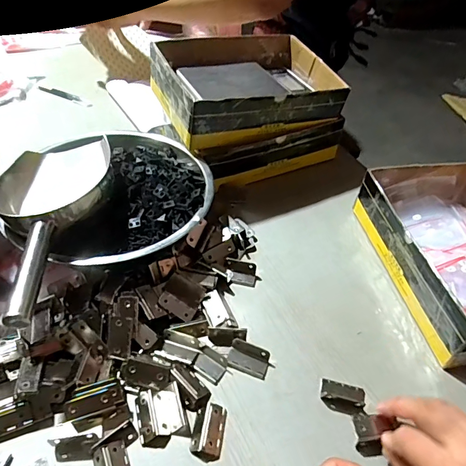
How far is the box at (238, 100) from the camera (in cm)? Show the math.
Opposite edges: (163, 109), (343, 79)
Real size ~ 27.8 cm
Apparent size = sqrt((343 - 163)**2 + (109 - 79)**2) = 182 px
Focal length ~ 400 px
Depth = focal length * real size / apparent size = 400 * 27.8 / 182 = 61.1 cm
